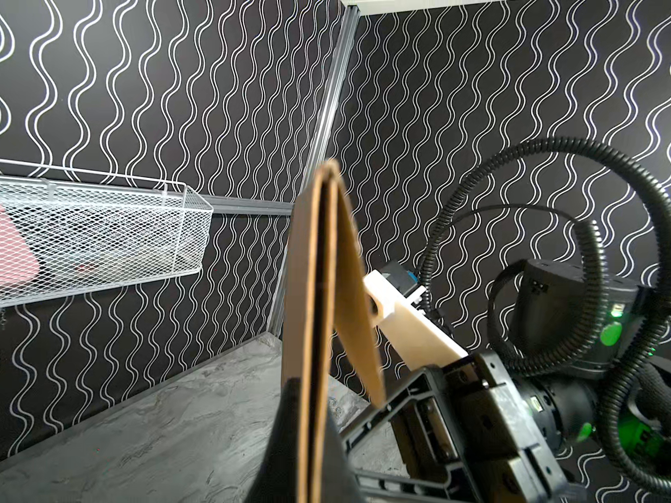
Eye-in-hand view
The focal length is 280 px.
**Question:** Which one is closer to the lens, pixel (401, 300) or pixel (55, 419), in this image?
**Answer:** pixel (401, 300)

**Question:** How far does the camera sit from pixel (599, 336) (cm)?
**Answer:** 19.9

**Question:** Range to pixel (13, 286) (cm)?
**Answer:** 25.0

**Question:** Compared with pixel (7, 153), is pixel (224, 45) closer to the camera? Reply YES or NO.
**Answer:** NO

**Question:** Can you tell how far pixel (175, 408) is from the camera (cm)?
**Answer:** 56.5

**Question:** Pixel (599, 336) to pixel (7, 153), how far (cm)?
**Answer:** 60.6

